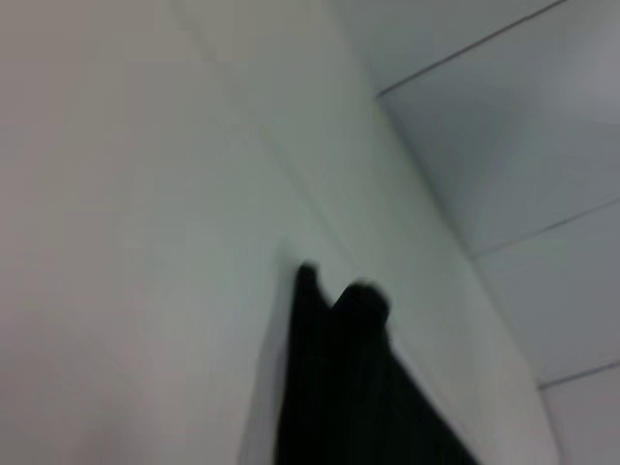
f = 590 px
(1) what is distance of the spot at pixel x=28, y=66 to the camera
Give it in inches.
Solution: I'd say 9 in.
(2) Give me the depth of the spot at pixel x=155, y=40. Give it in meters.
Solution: Roughly 0.33 m from the viewpoint.
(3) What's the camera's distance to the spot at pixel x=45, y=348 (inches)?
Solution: Looks like 7 in.
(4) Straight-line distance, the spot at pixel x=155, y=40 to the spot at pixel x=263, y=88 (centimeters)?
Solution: Just about 15 cm.
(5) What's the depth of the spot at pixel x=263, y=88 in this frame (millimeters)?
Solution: About 469 mm from the camera.
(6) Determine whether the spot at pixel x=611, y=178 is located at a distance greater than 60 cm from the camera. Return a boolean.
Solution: True
